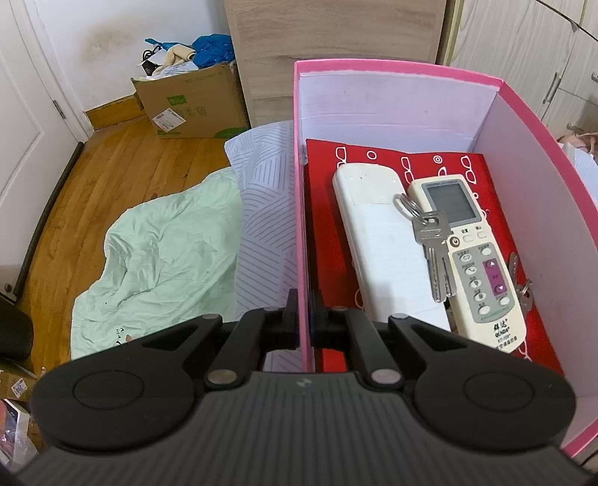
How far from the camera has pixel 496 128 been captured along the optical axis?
221 mm

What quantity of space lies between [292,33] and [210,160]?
45.6 cm

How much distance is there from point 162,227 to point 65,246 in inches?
16.83

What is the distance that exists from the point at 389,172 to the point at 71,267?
2.908 ft

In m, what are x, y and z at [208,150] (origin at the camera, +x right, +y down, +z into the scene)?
(-0.294, -0.254, 0.816)

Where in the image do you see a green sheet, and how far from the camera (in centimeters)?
[157, 258], 59.7 centimeters

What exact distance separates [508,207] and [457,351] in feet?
0.773

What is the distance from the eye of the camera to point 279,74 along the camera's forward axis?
0.561 m

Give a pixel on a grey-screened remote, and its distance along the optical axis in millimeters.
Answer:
(475, 262), 161 millimeters

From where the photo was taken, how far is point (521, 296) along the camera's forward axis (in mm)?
181

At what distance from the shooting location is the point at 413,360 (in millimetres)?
66

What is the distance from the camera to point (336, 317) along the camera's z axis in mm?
99

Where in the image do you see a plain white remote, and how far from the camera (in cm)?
(374,239), 16.7 cm

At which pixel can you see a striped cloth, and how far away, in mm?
[265,209], 235 mm

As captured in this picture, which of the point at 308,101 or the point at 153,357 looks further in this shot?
the point at 308,101

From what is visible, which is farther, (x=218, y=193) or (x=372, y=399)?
(x=218, y=193)

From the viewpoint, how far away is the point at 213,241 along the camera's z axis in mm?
620

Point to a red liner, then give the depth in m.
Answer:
(389, 157), 0.251 m

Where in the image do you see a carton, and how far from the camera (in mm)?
(194,101), 702 mm

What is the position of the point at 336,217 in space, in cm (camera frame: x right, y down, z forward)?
(2.5, -1.0, 20.8)

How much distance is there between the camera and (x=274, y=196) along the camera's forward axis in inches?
9.48

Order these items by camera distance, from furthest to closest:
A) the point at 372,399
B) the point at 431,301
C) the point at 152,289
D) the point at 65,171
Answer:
the point at 65,171 → the point at 152,289 → the point at 431,301 → the point at 372,399

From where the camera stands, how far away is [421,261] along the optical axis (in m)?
0.163
